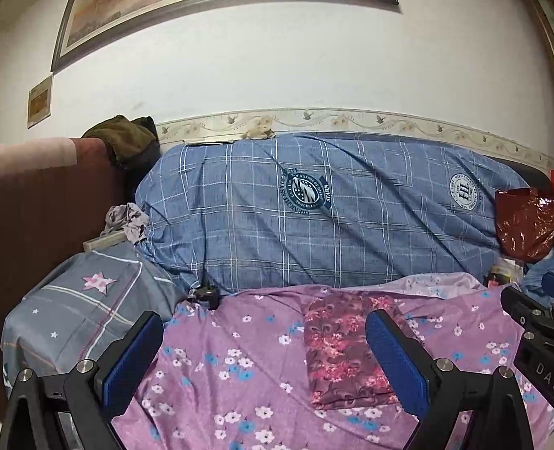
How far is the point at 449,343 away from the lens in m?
0.415

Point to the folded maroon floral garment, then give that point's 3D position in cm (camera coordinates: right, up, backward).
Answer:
(346, 353), at (13.0, -23.1, -40.8)

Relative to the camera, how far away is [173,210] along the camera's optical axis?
741 mm

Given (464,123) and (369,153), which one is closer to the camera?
(369,153)

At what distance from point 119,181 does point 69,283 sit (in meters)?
0.485

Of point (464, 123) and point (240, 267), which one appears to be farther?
point (464, 123)

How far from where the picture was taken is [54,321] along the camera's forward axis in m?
0.334

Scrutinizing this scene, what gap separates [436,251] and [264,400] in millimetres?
642

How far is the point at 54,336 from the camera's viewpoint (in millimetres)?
307

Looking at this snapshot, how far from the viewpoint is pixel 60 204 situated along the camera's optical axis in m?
0.543

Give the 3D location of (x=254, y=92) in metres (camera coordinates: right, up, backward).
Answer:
(-0.086, 0.552, -0.955)

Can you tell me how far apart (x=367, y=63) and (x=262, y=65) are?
460 mm

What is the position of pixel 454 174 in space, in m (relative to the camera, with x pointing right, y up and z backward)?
(0.616, 0.182, -0.712)

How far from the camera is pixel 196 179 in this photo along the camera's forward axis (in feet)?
2.488

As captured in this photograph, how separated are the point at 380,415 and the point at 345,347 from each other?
0.154 meters

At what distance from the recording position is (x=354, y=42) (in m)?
0.880

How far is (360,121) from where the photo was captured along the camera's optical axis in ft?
3.107

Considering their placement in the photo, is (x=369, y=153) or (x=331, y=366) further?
(x=369, y=153)
